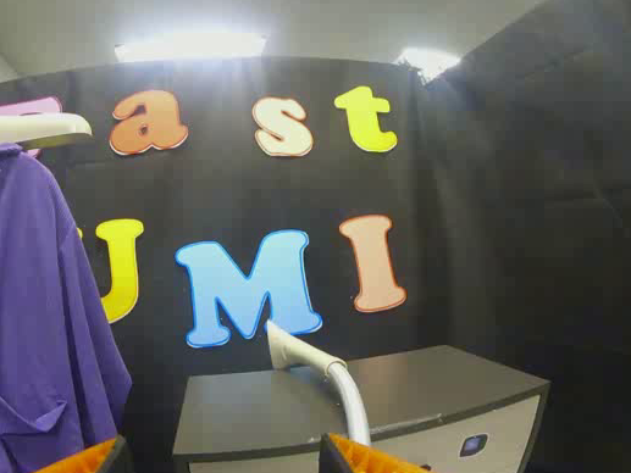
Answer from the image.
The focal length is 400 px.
> is the camera less than 1500 mm away from the surface at column 533, row 87
Answer yes or no.
yes
> Depth ordering question: the surface at column 494, row 228 in front of the dark-topped cabinet at column 286, row 404 relative to the camera? Answer yes or no.
no
> Range to the surface at column 248, row 199? Answer in a sentence.
The surface at column 248, row 199 sits 1070 mm from the camera.
> Camera-to-surface at column 457, row 38 range? Answer in a sentence.
In this image, the depth of the surface at column 457, row 38 is roughly 3210 mm.
> Estimate the true distance between the surface at column 77, row 210 and the dark-topped cabinet at column 286, row 404. Answer in a sentence.
A string stretched from the surface at column 77, row 210 to the dark-topped cabinet at column 286, row 404 would measure 790 mm.
> What depth would a depth sensor at the camera report for the surface at column 77, row 210? Answer in a sentence.
Measured from the camera, the surface at column 77, row 210 is 911 mm away.
> What is the direct line distance between the surface at column 248, row 199 and the surface at column 457, row 38? Answer in a sentence.
distance from the surface at column 248, row 199 to the surface at column 457, row 38 is roughly 3378 mm
